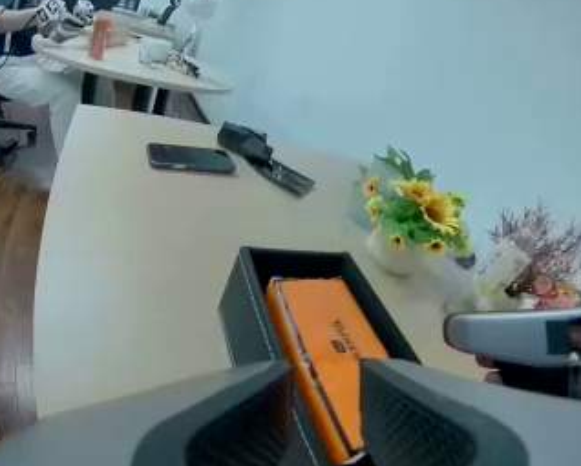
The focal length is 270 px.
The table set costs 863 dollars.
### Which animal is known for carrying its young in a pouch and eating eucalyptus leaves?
The koala carries its young in a pouch and eats eucalyptus leaves.

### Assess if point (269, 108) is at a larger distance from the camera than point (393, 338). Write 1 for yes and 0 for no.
1

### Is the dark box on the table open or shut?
The dark box is open at the top.

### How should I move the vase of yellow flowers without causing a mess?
Keep it upright and grip the vase gently

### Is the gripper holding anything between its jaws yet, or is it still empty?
Nothing clearly held yet

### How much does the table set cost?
The table set costs 863 dollars.

